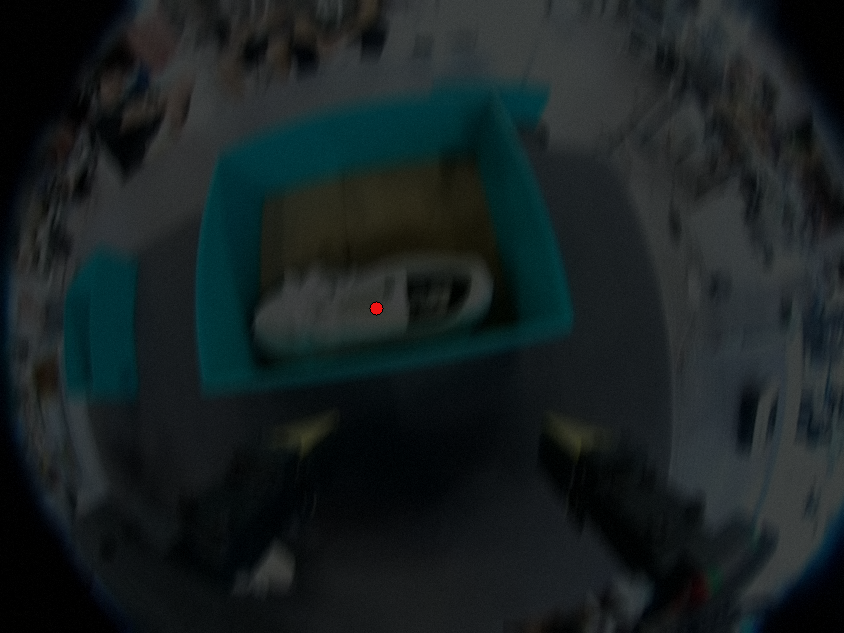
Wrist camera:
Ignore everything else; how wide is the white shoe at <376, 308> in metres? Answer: 0.075
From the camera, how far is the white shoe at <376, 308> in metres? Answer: 0.261
